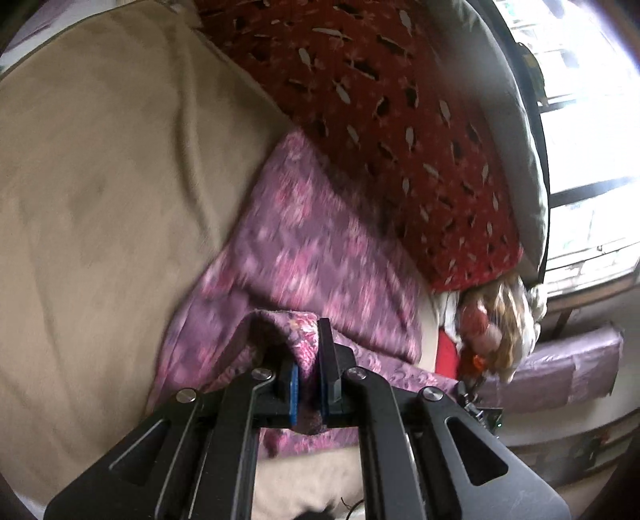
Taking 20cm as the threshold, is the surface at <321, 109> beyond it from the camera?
Yes
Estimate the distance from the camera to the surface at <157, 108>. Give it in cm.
14.8
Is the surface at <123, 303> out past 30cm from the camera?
No
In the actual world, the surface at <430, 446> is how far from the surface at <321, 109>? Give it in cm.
41.6
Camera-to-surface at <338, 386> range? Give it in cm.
7.2
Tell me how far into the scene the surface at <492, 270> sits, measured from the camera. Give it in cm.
54.9
